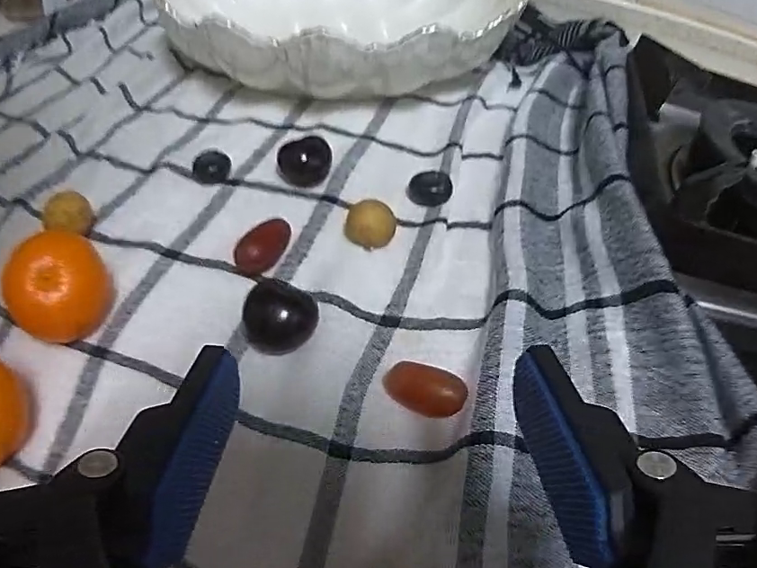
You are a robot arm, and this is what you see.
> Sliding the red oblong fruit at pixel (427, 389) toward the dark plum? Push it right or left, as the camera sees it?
left
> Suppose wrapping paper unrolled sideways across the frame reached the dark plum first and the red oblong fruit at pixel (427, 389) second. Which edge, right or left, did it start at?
left
